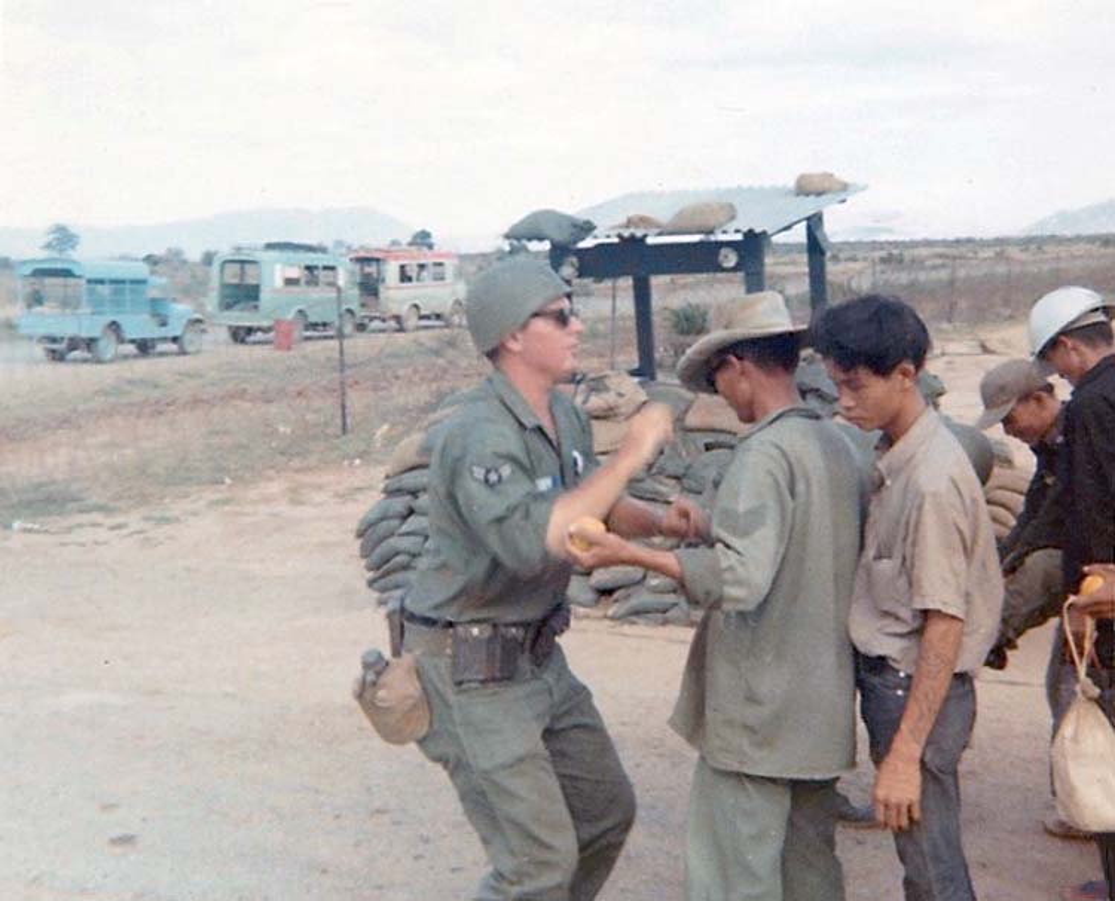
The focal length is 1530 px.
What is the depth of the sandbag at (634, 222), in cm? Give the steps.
Edge pixels: (616, 223), (661, 227)
Real size ~ 26.2 cm
Size in the image = sqrt((661 - 616)**2 + (227 - 223)**2) = 45 px
Distance = focal length * real size / size in the image = 1530 * 26.2 / 45 = 890.8 cm
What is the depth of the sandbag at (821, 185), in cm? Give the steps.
Edge pixels: (793, 186), (849, 184)
Real size ~ 31.8 cm
Size in the image = sqrt((849 - 793)**2 + (186 - 184)**2) = 56 px
Distance = focal length * real size / size in the image = 1530 * 31.8 / 56 = 868.8 cm
